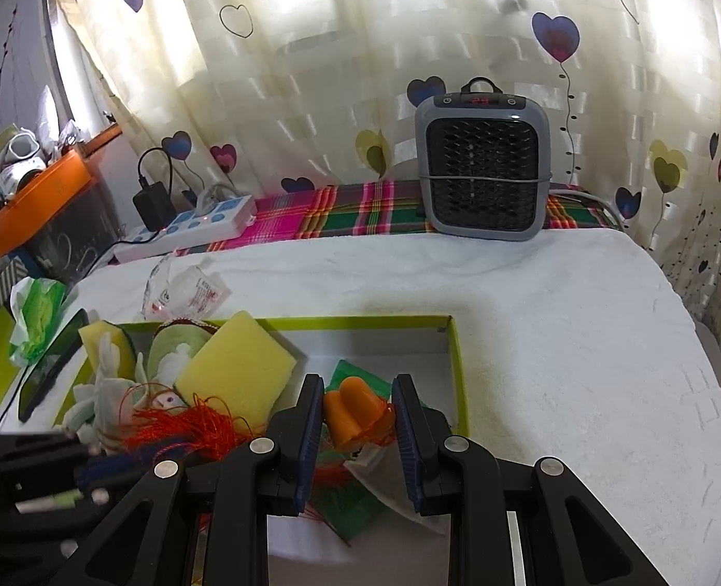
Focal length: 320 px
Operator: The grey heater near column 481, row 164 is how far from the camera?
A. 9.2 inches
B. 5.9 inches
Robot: A
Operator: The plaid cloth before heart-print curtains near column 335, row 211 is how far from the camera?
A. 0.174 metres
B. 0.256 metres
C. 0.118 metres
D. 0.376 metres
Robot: D
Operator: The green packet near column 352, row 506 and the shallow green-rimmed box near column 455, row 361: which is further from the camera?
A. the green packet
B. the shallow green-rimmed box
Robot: B
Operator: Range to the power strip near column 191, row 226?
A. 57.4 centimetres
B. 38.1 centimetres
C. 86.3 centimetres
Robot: B
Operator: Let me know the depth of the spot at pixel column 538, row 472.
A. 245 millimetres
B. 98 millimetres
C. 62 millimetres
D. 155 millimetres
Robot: C
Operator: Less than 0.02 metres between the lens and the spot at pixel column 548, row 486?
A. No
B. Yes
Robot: A
